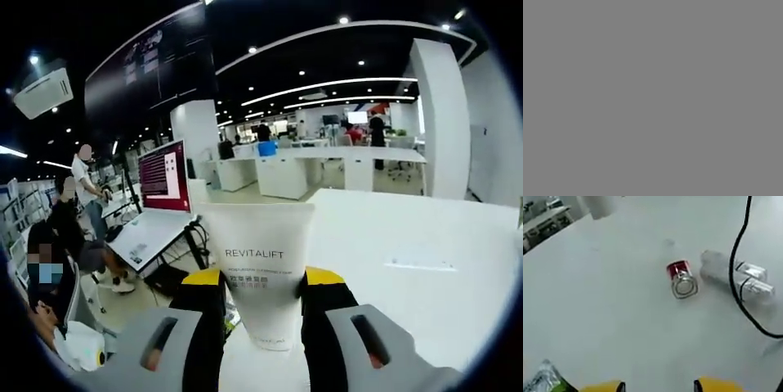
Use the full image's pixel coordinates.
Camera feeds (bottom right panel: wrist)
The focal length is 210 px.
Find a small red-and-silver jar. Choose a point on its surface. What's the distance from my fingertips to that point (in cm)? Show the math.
Where the fingertips would meet: pixel (653, 367), depth ≈ 12.4 cm
Small red-and-silver jar: pixel (678, 281), depth ≈ 31.4 cm
Forward = object depth - fingertip depth = 31.4 - 12.4 = 19.0 cm
Right of the fingertips ≈ 3.4 cm
Down from the fingertips ≈ -5.8 cm
Distance = √(forward² + right² + down²) = √(19.0² + 3.4² + (-5.8)²) = 20.2 cm
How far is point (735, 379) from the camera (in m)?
0.195
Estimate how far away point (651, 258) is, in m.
0.460
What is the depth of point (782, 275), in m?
0.294
